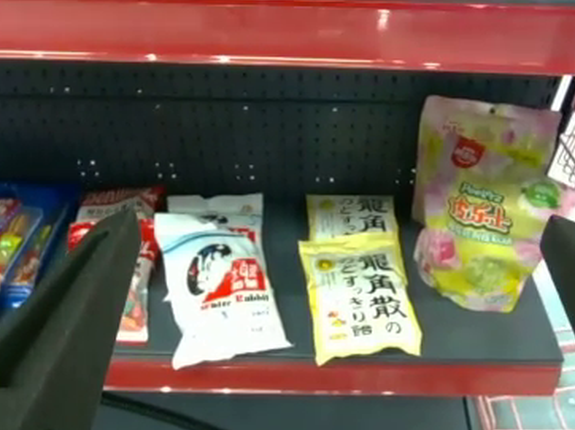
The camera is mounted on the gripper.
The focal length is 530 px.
- Tell me if the snack packets would slide into a 20 centimetres opening without touching the sides. Yes or no?
= Yes
- What depth does the camera see the snack packets at? Report lengths in cm. Round it. Just the number.
= 64
